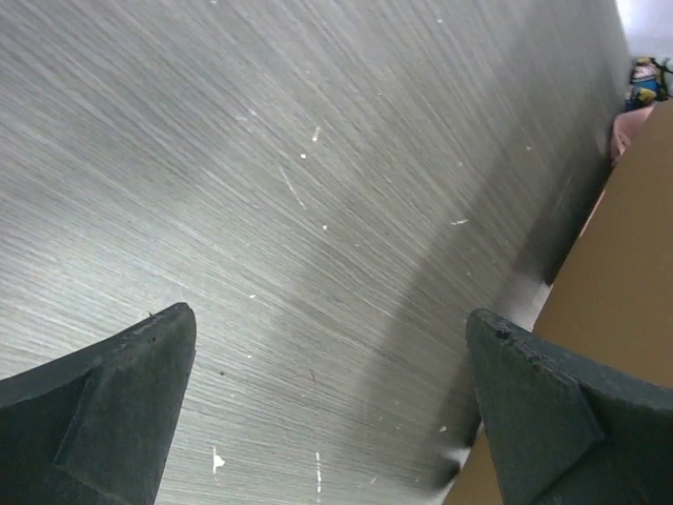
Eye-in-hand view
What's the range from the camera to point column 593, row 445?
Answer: Approximately 7.3 cm
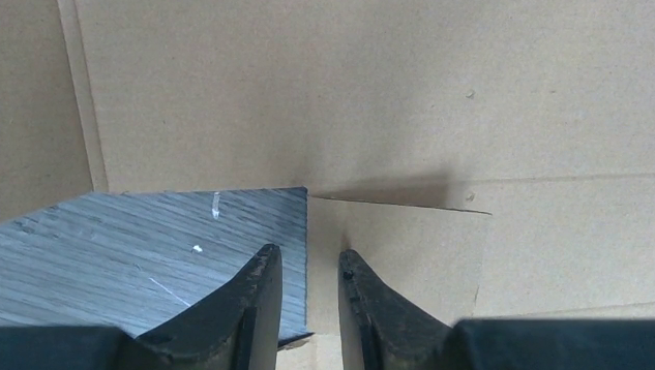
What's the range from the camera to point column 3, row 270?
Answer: Approximately 13.7 cm
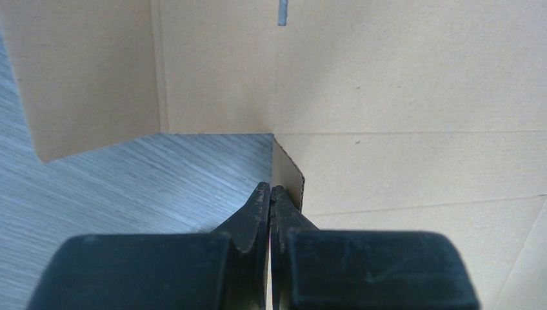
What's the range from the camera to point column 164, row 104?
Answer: Approximately 14.8 cm
